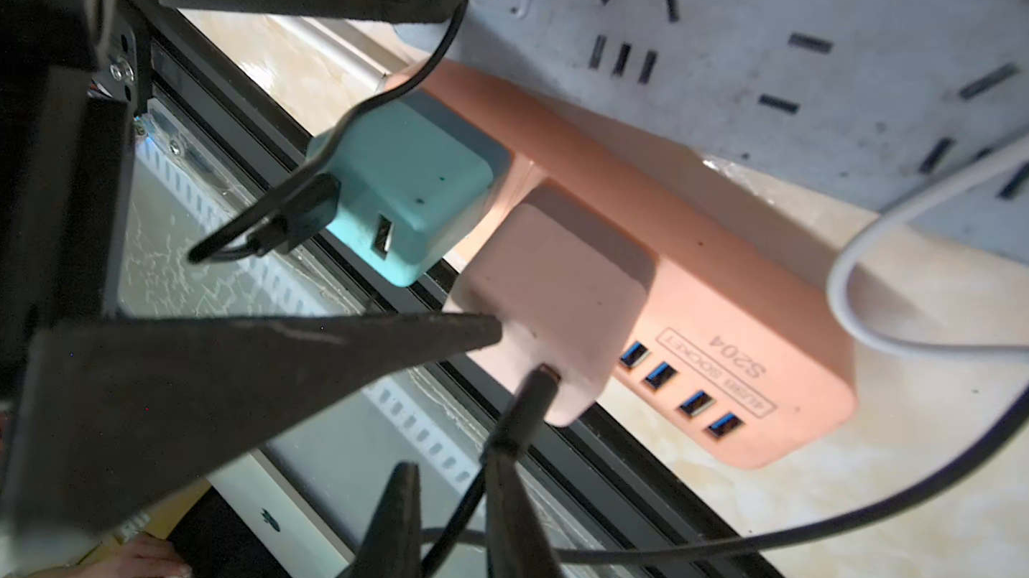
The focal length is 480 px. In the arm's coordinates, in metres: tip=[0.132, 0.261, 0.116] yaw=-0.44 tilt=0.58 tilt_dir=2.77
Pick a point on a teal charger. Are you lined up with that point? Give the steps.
Teal charger: at (416, 180)
Where the gripper would land: (492, 433)
Offset right in the image: about -0.038 m
Offset up in the image: about 0.038 m
Image right, in the arm's axes = (cos(yaw), sin(yaw)) = (cos(-0.44), sin(-0.44)) = (0.905, -0.426)
Image up, in the arm's axes = (-sin(yaw), cos(yaw)) = (0.426, 0.905)
Move = offset right * image right + offset up * image up = -0.038 * (0.905, -0.426) + 0.038 * (0.426, 0.905) = (-0.018, 0.051) m
New position = tip + move = (0.132, 0.261) + (-0.018, 0.051) = (0.114, 0.312) m
Distance to move = sqrt((-0.018)^2 + 0.051^2) = 0.054 m
Lined up (within 0.02 m)? 0.054 >= 0.02, so no
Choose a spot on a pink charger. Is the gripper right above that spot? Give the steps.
Pink charger: at (559, 276)
Where the gripper would land: (492, 433)
Offset right in the image: about 0.001 m
Offset up in the image: about 0.021 m
Image right, in the arm's axes = (cos(yaw), sin(yaw)) = (cos(-0.44), sin(-0.44)) = (0.905, -0.426)
Image up, in the arm's axes = (-sin(yaw), cos(yaw)) = (0.426, 0.905)
Move = offset right * image right + offset up * image up = 0.001 * (0.905, -0.426) + 0.021 * (0.426, 0.905) = (0.010, 0.019) m
New position = tip + move = (0.132, 0.261) + (0.010, 0.019) = (0.142, 0.280) m
Distance to move = sqrt(0.010^2 + 0.019^2) = 0.021 m
Lined up (within 0.02 m)? 0.021 >= 0.02, so no
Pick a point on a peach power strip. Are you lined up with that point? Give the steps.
Peach power strip: at (767, 352)
Where the gripper would land: (492, 433)
Offset right in the image: about 0.050 m
Offset up in the image: about -0.003 m
Image right, in the arm's axes = (cos(yaw), sin(yaw)) = (cos(-0.44), sin(-0.44)) = (0.905, -0.426)
Image up, in the arm's axes = (-sin(yaw), cos(yaw)) = (0.426, 0.905)
Move = offset right * image right + offset up * image up = 0.050 * (0.905, -0.426) + (-0.003) * (0.426, 0.905) = (0.044, -0.024) m
New position = tip + move = (0.132, 0.261) + (0.044, -0.024) = (0.176, 0.237) m
Distance to move = sqrt(0.044^2 + (-0.024)^2) = 0.050 m
Lined up (within 0.02 m)? 0.050 >= 0.02, so no
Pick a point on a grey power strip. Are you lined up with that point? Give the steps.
Grey power strip: at (820, 45)
Where the gripper would land: (492, 433)
Offset right in the image: about 0.040 m
Offset up in the image: about 0.071 m
Image right, in the arm's axes = (cos(yaw), sin(yaw)) = (cos(-0.44), sin(-0.44)) = (0.905, -0.426)
Image up, in the arm's axes = (-sin(yaw), cos(yaw)) = (0.426, 0.905)
Move = offset right * image right + offset up * image up = 0.040 * (0.905, -0.426) + 0.071 * (0.426, 0.905) = (0.066, 0.047) m
New position = tip + move = (0.132, 0.261) + (0.066, 0.047) = (0.198, 0.308) m
Distance to move = sqrt(0.066^2 + 0.047^2) = 0.081 m
Lined up (within 0.02 m)? 0.081 >= 0.02, so no
